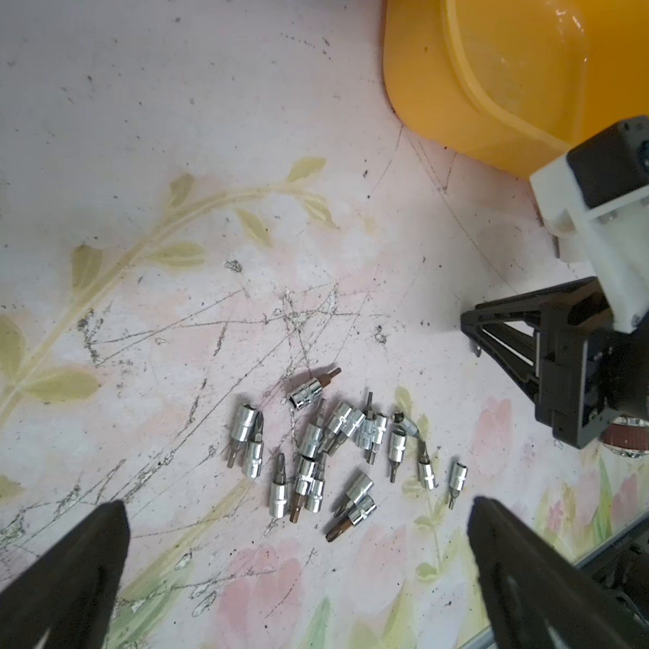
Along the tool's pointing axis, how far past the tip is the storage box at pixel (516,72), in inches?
10.8

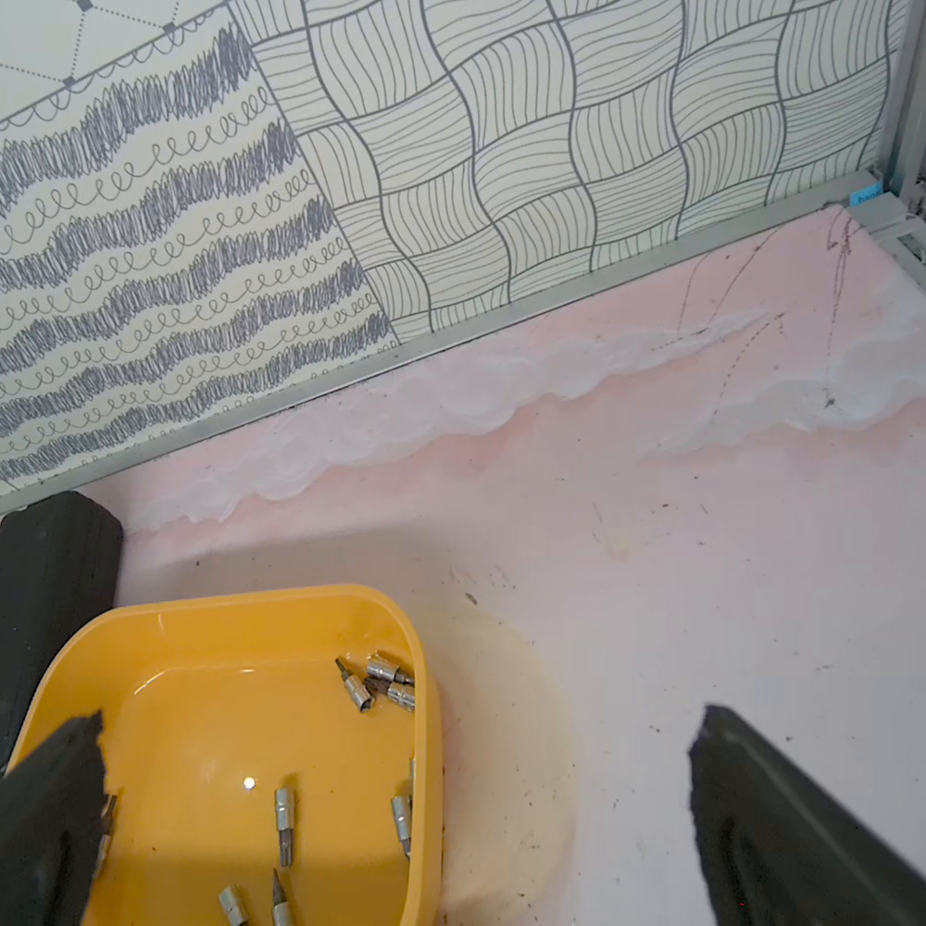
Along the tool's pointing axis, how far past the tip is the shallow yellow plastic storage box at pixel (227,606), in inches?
8.0

